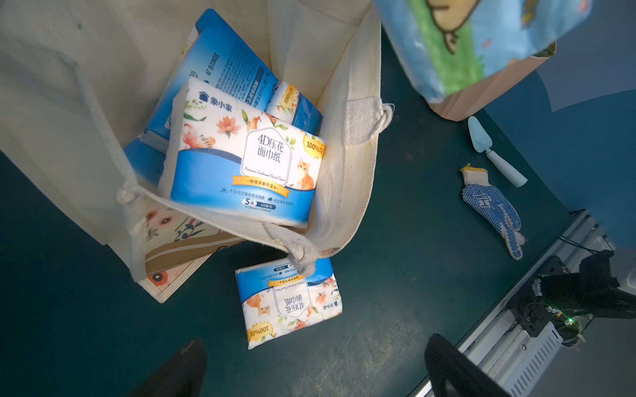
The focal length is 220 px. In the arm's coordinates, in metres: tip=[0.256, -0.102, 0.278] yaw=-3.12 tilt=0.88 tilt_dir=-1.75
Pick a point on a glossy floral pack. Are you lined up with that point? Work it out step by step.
Glossy floral pack: at (288, 301)
Spot straight below the gripper: (278, 315)
Gap right in the picture ≈ 0.011 m
Gap up in the picture ≈ 0.015 m
Picture right, in the arm's axes = (cos(yaw), sin(yaw)) = (cos(-3.12), sin(-3.12)) = (-1.000, -0.022)
Picture up, in the arm's axes = (-sin(yaw), cos(yaw)) = (0.022, -1.000)
Move = gap right × picture right + gap up × picture up = 0.011 × (-1.000, -0.022) + 0.015 × (0.022, -1.000) = (-0.011, -0.015) m
New position = tip + move = (0.256, -0.102) + (-0.011, -0.015) = (0.245, -0.117) m
Distance to move = √((-0.011)² + (-0.015)²) = 0.019 m
Lined up (within 0.02 m)? 0.019 < 0.02, so yes
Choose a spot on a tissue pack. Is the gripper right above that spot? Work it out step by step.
Tissue pack: at (290, 106)
Spot straight below the gripper: (278, 315)
Gap right in the picture ≈ -0.007 m, after correcting for the viewing angle (in raw pixels, the point is right of the landing spot)
Gap up in the picture ≈ 0.207 m
Picture right, in the arm's axes = (cos(yaw), sin(yaw)) = (cos(-3.12), sin(-3.12)) = (-1.000, -0.022)
Picture up, in the arm's axes = (-sin(yaw), cos(yaw)) = (0.022, -1.000)
Move = gap right × picture right + gap up × picture up = -0.007 × (-1.000, -0.022) + 0.207 × (0.022, -1.000) = (0.012, -0.207) m
New position = tip + move = (0.256, -0.102) + (0.012, -0.207) = (0.268, -0.309) m
Distance to move = √(0.012² + (-0.207)²) = 0.207 m
Lined up (within 0.02 m)? 0.207 ≥ 0.02, so no
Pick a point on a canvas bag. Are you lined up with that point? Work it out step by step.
Canvas bag: at (89, 57)
Spot straight below the gripper: (278, 315)
Gap right in the picture ≈ -0.179 m
Gap up in the picture ≈ 0.192 m
Picture right, in the arm's axes = (cos(yaw), sin(yaw)) = (cos(-3.12), sin(-3.12)) = (-1.000, -0.022)
Picture up, in the arm's axes = (-sin(yaw), cos(yaw)) = (0.022, -1.000)
Move = gap right × picture right + gap up × picture up = -0.179 × (-1.000, -0.022) + 0.192 × (0.022, -1.000) = (0.183, -0.188) m
New position = tip + move = (0.256, -0.102) + (0.183, -0.188) = (0.439, -0.290) m
Distance to move = √(0.183² + (-0.188)²) = 0.262 m
Lined up (within 0.02 m)? 0.262 ≥ 0.02, so no
